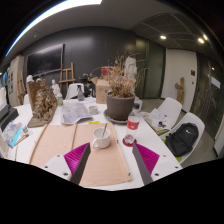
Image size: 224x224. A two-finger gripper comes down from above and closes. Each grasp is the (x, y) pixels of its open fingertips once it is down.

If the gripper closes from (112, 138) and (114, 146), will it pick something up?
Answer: No

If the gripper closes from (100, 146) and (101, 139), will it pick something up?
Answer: Yes

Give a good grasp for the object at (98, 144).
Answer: [[92, 137], [93, 148]]

